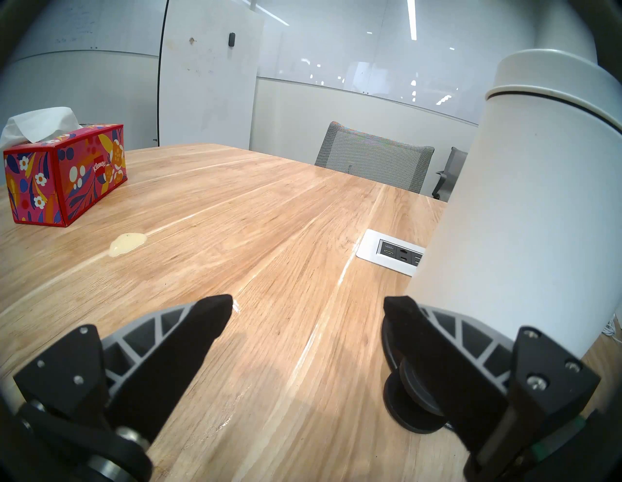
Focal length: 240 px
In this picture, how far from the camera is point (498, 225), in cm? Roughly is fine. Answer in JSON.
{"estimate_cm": 12}
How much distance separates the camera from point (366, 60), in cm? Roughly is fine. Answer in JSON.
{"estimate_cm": 213}
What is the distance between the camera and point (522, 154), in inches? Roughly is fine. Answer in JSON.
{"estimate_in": 4}
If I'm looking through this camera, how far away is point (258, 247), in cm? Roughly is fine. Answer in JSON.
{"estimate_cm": 34}
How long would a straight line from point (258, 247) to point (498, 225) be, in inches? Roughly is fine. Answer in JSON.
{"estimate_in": 11}
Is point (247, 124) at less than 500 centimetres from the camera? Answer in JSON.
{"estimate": true}
